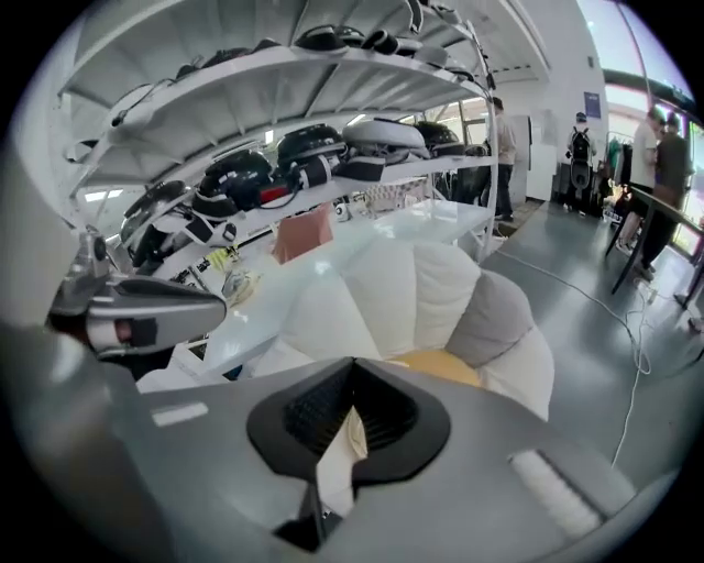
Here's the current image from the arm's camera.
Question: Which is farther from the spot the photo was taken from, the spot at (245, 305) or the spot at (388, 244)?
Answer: The spot at (245, 305)

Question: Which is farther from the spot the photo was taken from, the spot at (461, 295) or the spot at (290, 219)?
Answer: The spot at (290, 219)

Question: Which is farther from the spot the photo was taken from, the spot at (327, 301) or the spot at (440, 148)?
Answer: The spot at (440, 148)

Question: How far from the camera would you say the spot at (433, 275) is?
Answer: 0.511 m

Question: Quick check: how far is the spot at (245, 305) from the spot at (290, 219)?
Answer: 0.770 m

